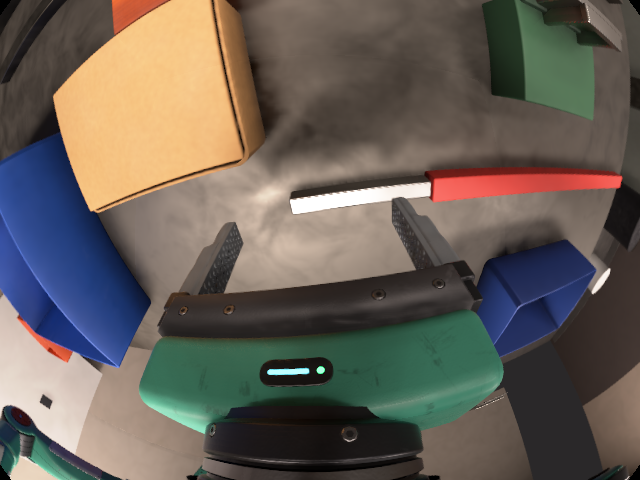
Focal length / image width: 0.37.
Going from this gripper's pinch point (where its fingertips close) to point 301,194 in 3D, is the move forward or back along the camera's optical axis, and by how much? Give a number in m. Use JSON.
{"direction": "forward", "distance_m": 0.041}

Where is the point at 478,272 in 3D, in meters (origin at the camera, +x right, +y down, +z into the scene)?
(0.230, 0.047, 0.286)

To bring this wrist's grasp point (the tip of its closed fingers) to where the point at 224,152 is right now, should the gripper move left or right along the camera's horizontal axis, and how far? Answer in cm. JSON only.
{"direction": "left", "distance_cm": 5.5}

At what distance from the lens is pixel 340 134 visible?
0.617ft

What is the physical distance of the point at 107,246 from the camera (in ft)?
0.758

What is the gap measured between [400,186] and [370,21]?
149mm

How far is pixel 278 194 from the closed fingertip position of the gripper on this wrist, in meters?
0.071

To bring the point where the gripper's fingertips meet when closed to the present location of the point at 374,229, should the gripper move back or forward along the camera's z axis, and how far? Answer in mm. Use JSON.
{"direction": "forward", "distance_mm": 79}

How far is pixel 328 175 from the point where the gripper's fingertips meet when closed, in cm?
6.5

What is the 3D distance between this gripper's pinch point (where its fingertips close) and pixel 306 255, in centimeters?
10.1

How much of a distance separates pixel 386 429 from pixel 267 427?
0.024m

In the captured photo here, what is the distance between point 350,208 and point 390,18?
185mm

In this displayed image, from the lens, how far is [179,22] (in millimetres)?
80

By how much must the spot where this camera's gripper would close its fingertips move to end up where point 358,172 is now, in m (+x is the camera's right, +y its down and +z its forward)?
(0.040, -0.049, 0.044)

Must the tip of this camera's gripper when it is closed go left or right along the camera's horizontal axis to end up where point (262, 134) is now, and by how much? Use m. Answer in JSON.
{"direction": "left", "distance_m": 0.042}

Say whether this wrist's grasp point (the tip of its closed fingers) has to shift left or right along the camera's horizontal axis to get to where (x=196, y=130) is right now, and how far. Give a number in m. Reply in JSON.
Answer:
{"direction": "left", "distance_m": 0.073}

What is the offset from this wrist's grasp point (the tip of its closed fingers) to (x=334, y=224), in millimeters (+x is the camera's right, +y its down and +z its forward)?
(19, -2, 75)

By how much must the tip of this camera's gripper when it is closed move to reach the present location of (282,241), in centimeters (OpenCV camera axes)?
(-3.5, 1.5, 8.5)

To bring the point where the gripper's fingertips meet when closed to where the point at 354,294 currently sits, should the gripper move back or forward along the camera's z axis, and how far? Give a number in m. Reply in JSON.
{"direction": "back", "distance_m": 0.091}

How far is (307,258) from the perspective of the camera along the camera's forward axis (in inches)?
10.35
